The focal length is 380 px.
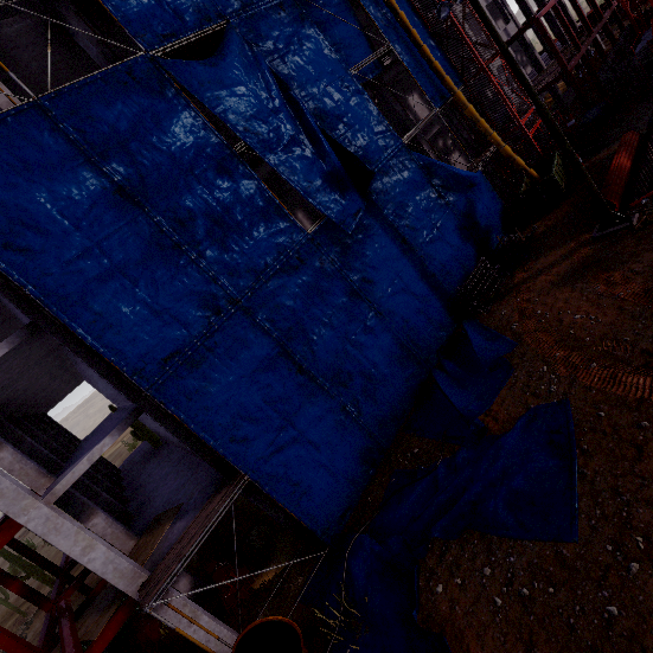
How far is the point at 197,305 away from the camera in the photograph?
1223 cm

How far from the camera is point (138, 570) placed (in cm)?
1172

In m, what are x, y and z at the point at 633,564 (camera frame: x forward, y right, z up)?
(6.76, 5.60, -4.34)

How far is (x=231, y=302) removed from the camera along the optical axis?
12798 millimetres

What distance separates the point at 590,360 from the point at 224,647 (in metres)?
14.5

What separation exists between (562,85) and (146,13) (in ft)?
148

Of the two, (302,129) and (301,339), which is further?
(302,129)

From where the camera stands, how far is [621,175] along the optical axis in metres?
16.5

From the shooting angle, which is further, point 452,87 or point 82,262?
point 452,87

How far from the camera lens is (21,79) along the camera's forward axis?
49.0 feet

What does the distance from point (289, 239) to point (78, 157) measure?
6.82 m

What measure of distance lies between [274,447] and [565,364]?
9.59 meters

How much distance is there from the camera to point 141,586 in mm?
11492

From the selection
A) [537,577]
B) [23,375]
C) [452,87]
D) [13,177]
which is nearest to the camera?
[537,577]

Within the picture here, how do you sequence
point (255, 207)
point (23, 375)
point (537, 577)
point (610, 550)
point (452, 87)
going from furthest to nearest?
point (452, 87) → point (23, 375) → point (255, 207) → point (537, 577) → point (610, 550)

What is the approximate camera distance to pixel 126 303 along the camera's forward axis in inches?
443

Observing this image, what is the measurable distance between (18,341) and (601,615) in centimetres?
1558

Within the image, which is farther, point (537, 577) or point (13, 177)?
point (13, 177)

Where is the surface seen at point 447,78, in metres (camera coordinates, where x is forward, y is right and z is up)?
(20.35, 6.63, 13.55)

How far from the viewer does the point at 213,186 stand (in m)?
13.2

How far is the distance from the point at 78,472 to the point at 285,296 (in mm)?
8313

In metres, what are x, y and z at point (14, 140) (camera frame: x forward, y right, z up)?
(10.67, -8.53, 5.11)

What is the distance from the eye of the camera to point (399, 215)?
17468 millimetres
